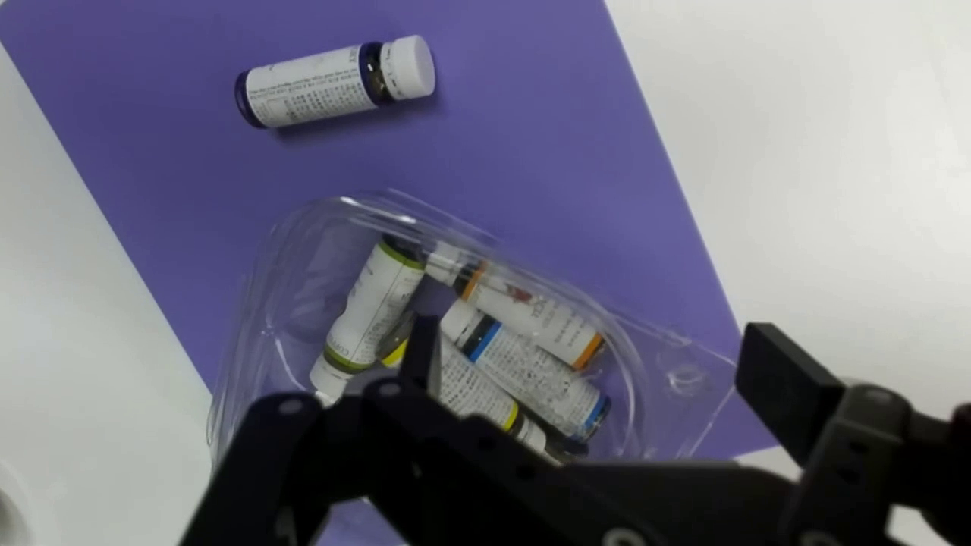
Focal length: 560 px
Question: Please compare the bottle at 355,78 and the plastic box and say which is nearer to the camera.
A: the plastic box
B: the bottle
Answer: A: the plastic box

Question: What depth does the camera see the vial at 534,376 at?
A: 14 cm
B: 23 cm
Answer: B: 23 cm

Question: Estimate the camera's range to the purple sheet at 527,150.
A: 14 cm
B: 9 cm
C: 6 cm
D: 23 cm
Answer: D: 23 cm

Question: Width across the vial at 534,376, please. Measure in cm. No need to be exact.
Answer: 2 cm

Question: Roughly how long would you say the vial at 534,376 is?
A: 5 cm
B: 8 cm
Answer: B: 8 cm

